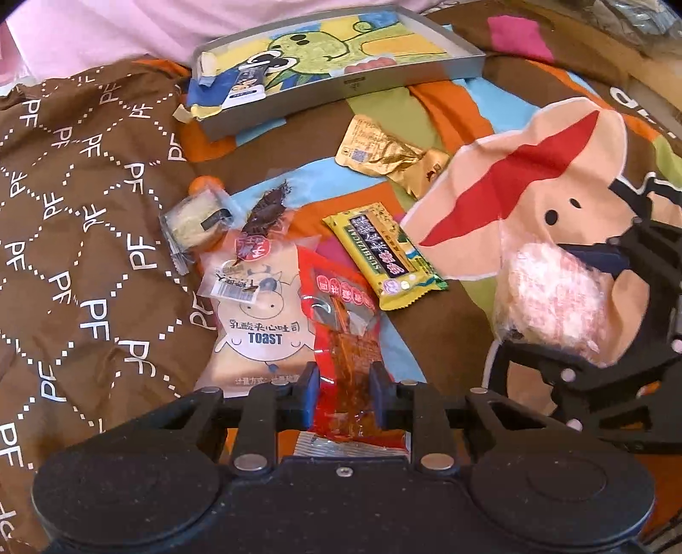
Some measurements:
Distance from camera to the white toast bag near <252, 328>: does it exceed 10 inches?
no
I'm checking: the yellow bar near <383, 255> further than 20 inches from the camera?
no
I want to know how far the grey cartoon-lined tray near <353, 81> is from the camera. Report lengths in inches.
11.0 inches
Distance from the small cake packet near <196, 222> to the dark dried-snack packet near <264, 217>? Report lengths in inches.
2.4 inches
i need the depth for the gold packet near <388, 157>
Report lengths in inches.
11.1 inches
